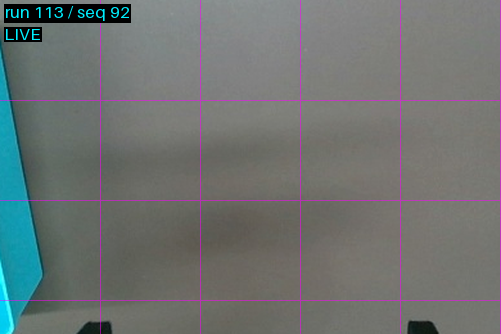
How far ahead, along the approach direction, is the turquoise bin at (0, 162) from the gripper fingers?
33.2 centimetres

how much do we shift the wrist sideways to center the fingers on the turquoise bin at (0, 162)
28.3 centimetres left

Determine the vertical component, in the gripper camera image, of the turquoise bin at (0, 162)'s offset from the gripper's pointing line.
1.2 centimetres up

